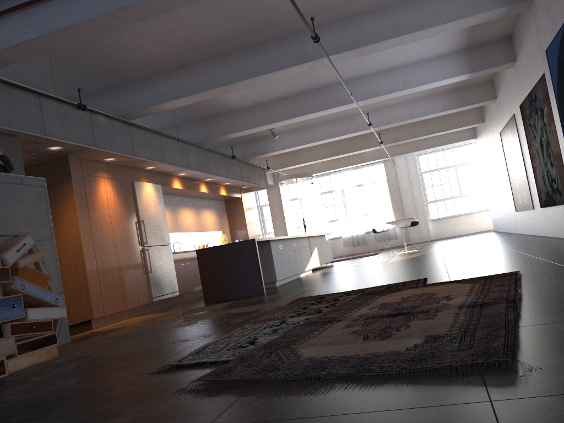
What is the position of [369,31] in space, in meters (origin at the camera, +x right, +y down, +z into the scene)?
(1.01, -2.86, 7.33)

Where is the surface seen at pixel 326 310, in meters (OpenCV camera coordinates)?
(0.23, 0.85, 4.68)

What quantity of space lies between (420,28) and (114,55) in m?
4.55

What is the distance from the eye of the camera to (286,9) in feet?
22.4

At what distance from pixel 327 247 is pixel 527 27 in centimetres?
798

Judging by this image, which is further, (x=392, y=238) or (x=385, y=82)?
(x=392, y=238)

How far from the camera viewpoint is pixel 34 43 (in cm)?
551

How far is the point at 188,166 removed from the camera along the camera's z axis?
33.8 ft

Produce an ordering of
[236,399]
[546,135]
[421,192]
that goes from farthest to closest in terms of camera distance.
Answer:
[421,192] → [546,135] → [236,399]

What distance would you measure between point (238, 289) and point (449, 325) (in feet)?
19.3

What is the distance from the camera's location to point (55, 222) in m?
7.61

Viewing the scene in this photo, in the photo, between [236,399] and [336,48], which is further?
[336,48]

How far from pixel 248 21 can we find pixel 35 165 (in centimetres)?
404

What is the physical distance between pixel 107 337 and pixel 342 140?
38.4ft

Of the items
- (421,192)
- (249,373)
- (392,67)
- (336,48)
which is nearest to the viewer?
(249,373)

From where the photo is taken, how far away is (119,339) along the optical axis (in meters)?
5.59

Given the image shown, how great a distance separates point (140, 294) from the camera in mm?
8684

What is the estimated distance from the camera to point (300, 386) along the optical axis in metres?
2.31

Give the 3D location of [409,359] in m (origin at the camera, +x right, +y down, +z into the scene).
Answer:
(0.51, 0.66, 2.35)

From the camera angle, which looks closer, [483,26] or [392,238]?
[483,26]

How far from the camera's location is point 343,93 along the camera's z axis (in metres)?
10.4

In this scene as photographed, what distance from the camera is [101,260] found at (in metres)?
7.85

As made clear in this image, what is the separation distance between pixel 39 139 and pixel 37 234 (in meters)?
1.39
